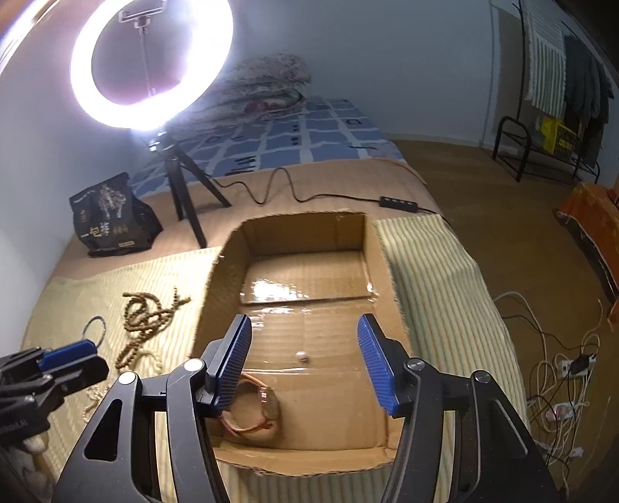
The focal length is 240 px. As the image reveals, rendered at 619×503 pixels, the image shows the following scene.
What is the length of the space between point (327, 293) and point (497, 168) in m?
1.694

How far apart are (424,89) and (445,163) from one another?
56.6cm

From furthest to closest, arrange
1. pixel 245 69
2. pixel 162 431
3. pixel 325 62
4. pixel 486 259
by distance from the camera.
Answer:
pixel 325 62, pixel 245 69, pixel 486 259, pixel 162 431

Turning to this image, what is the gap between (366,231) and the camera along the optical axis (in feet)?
0.926

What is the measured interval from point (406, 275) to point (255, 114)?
1.013 meters

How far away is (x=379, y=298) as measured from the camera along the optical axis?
23.7cm

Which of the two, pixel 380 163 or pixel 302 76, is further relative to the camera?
pixel 302 76

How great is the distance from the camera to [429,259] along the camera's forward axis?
11.50 inches

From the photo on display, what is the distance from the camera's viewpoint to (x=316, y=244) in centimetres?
31.2

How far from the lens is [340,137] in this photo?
2.285 feet

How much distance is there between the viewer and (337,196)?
426 mm

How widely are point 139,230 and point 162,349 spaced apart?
0.797 feet

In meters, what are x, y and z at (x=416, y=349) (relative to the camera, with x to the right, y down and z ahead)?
(0.117, 0.096, 0.216)

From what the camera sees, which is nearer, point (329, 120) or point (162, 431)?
point (162, 431)

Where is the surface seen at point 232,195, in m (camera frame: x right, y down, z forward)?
(-0.154, -0.131, 0.479)

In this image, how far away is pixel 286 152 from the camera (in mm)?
637

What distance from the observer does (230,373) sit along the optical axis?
0.080 metres

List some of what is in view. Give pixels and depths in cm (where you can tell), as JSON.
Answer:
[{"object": "cardboard box", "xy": [305, 231], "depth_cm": 30.1}, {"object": "watch", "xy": [257, 410]}, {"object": "pearl earring", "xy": [301, 355], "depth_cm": 22.7}]
